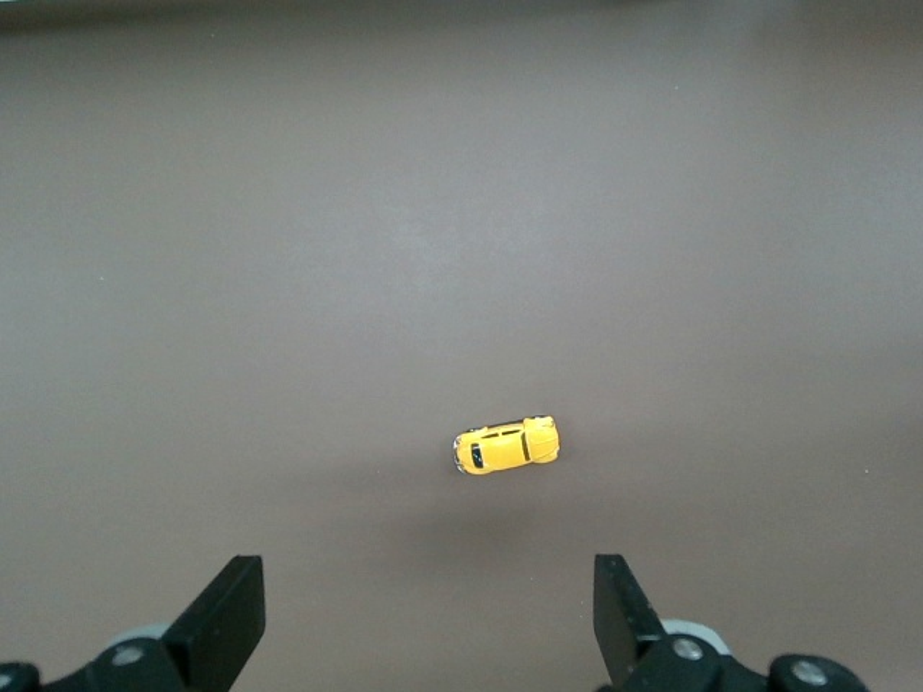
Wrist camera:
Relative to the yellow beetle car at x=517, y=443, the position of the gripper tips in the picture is lower.
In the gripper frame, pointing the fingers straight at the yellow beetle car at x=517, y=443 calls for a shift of 6.1 centimetres to the right and 6.5 centimetres down.
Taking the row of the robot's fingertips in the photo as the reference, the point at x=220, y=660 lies below it.
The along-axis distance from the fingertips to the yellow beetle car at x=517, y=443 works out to 39.8 centimetres.
